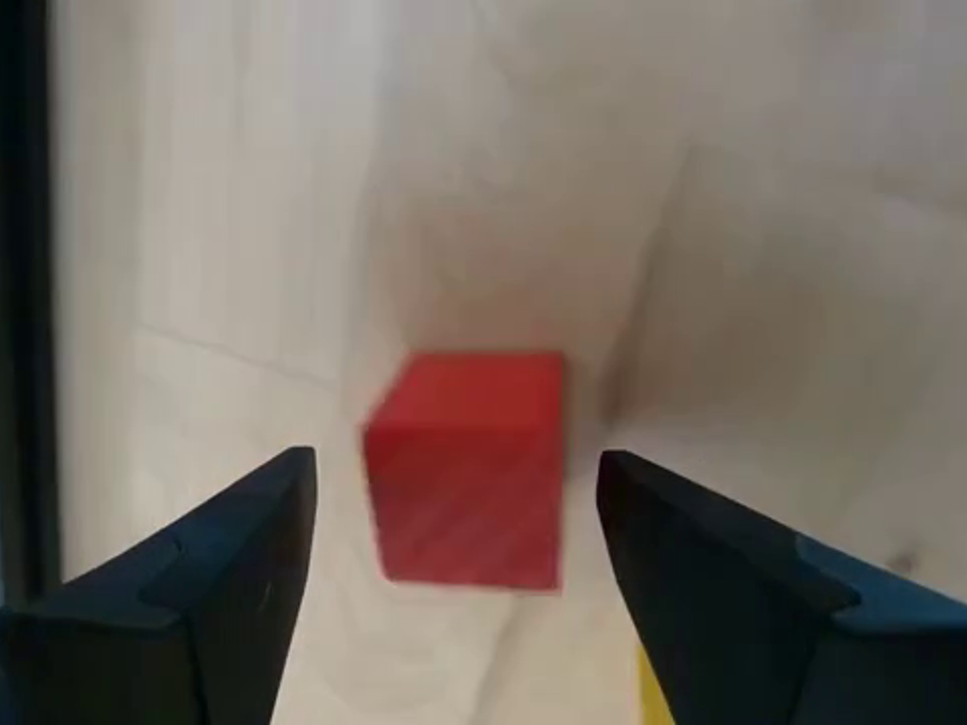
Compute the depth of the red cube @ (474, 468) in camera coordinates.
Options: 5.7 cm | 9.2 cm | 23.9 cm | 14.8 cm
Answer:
9.2 cm
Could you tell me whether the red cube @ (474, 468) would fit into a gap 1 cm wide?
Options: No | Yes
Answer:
No
